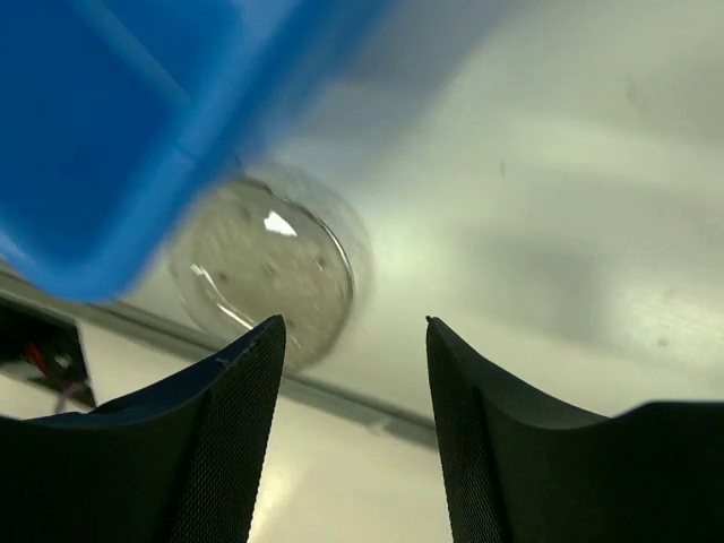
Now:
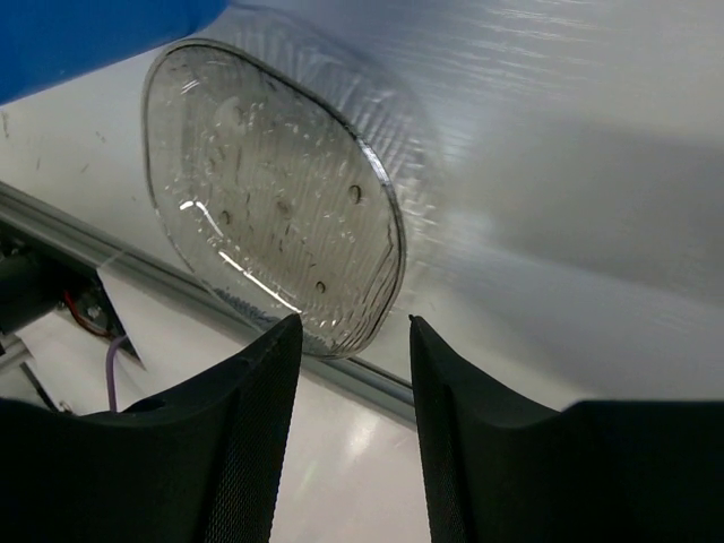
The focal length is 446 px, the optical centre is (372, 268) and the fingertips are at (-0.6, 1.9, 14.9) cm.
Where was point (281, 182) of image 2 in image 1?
[269, 257]
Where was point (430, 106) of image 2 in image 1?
[367, 220]
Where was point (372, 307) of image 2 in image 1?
[327, 335]
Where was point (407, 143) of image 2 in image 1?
[353, 238]
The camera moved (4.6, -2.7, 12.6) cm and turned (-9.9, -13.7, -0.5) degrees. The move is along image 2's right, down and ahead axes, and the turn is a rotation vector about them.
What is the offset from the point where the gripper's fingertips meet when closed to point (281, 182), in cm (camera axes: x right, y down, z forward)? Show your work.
Match in image 1: (269, 257)
Lens distortion: small
Corrected for the turn = (269, 257) rotated by (9.9, 13.7, 0.5) degrees = (377, 179)
Disparity in x = 377 - 281 = 96 px
Pixels from centre = 377 - 372 = 5 px
Depth = (focal length * move right - pixels from centre * move ahead) / disparity = (446 * 4.6 - 5 * 12.6) / 96 = (2051.6 - 63) / 96 = 1988.6 / 96 = 20.7 cm
Right of the camera = (x - centre x) * depth / focal length = (281 - 372) * 20.7 / 446 = -4.2 cm
Down from the camera = (y - centre y) * depth / focal length = (182 - 268) * 20.7 / 446 = -4.0 cm
Offset = (right, down, depth) - fingertips = (-4.2, -4.0, 20.7) - (-0.6, 1.9, 14.9) = (-3.6, -5.9, 5.8) cm
Would the fingertips close on that exact spot? no
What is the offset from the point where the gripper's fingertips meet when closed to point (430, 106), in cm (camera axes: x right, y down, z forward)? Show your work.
Match in image 1: (367, 220)
Lens distortion: small
Corrected for the turn = (367, 220) rotated by (9.9, 13.7, 0.5) degrees = (478, 137)
Disparity in x = 478 - 430 = 48 px
Pixels from centre = 478 - 372 = 106 px
Depth = (focal length * move right - pixels from centre * move ahead) / disparity = (446 * 4.6 - 106 * 12.6) / 48 = (2051.6 - 1335.6) / 48 = 716 / 48 = 14.9 cm
Right of the camera = (x - centre x) * depth / focal length = (430 - 372) * 14.9 / 446 = 1.9 cm
Down from the camera = (y - centre y) * depth / focal length = (106 - 268) * 14.9 / 446 = -5.4 cm
Offset = (right, down, depth) - fingertips = (1.9, -5.4, 14.9) - (-0.6, 1.9, 14.9) = (2.5, -7.3, 0.0) cm
Would the fingertips close on that exact spot? no
